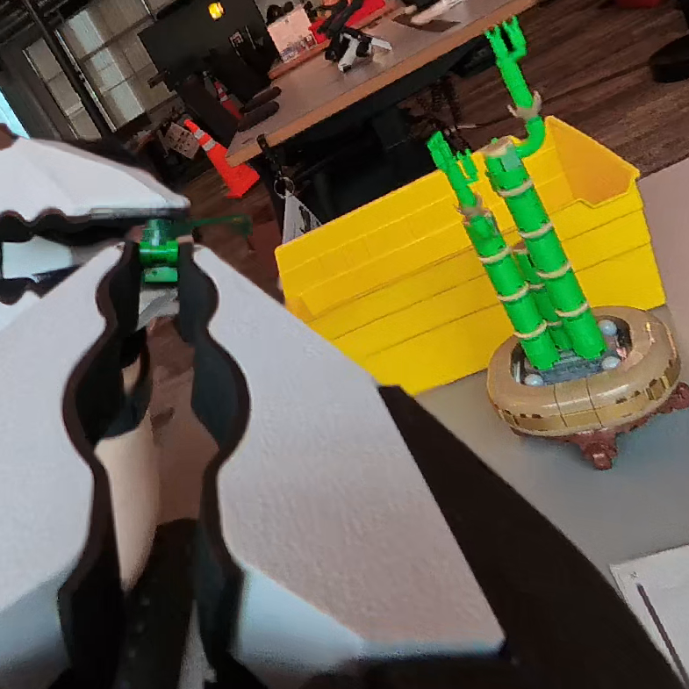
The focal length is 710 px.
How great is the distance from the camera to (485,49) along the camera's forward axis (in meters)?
1.867

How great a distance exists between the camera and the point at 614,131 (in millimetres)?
2986

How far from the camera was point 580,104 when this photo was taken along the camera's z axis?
11.332 ft

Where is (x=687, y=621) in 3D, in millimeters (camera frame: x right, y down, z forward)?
(134, 115, 353)

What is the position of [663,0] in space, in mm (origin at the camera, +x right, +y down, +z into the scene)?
(1613, -1888, 4300)

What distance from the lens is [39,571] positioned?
0.066m

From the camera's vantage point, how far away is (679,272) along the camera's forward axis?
58.7 centimetres

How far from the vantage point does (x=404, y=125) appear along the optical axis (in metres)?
1.786

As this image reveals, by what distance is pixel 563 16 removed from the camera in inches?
205.12

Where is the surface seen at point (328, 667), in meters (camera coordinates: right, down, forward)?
(-0.003, 0.029, 0.068)

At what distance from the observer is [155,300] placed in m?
0.150

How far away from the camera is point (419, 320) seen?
21.78 inches
